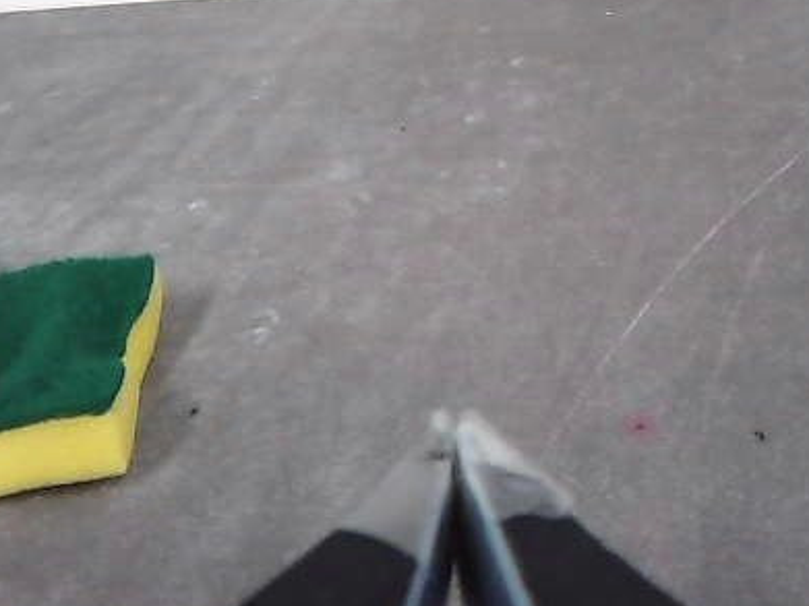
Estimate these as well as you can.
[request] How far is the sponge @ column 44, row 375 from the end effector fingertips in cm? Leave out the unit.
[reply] 22.7
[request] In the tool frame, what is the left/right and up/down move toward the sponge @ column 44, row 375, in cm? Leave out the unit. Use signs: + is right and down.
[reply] -13.8, 7.6
